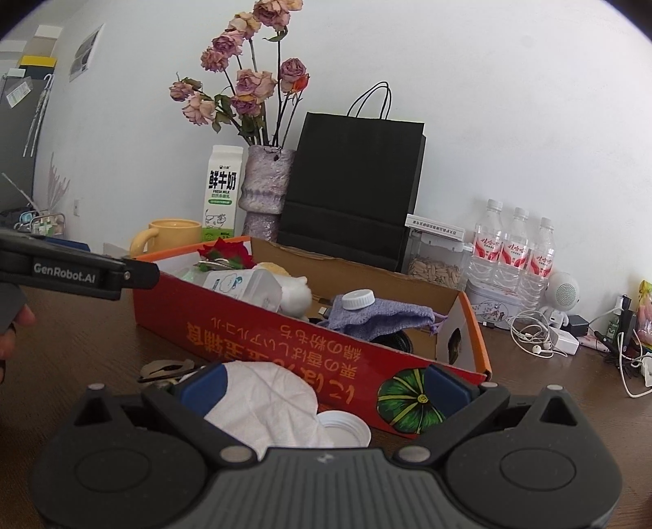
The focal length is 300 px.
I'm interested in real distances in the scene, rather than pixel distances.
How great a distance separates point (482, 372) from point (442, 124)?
0.58 m

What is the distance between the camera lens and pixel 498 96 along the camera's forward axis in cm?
48.1

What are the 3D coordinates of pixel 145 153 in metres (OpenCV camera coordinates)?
(-0.661, -0.512, 0.872)

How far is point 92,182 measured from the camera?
41.10 inches

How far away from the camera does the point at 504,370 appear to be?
1.092ft

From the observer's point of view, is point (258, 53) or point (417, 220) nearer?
point (417, 220)

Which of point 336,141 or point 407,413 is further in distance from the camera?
point 336,141

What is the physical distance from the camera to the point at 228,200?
0.60 meters

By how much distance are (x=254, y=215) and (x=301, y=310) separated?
0.41 meters

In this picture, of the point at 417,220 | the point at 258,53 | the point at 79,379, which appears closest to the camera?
the point at 79,379

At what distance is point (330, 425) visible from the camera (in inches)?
7.49

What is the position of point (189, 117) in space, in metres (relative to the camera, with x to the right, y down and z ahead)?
(-0.285, -0.367, 0.505)

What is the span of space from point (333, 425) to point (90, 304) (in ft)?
1.06

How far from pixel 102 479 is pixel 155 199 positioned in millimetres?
1075

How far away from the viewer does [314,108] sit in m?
0.64

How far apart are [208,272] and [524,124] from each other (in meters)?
0.68

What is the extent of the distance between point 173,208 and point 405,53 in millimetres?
813

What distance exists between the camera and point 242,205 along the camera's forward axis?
62.9 centimetres

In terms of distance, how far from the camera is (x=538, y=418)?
6.0 cm

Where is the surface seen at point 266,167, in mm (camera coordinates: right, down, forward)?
(-126, -265, 590)

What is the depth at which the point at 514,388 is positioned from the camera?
0.962 feet

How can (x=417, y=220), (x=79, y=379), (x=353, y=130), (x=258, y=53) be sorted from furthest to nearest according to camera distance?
(x=258, y=53)
(x=353, y=130)
(x=417, y=220)
(x=79, y=379)

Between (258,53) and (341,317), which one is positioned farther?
(258,53)
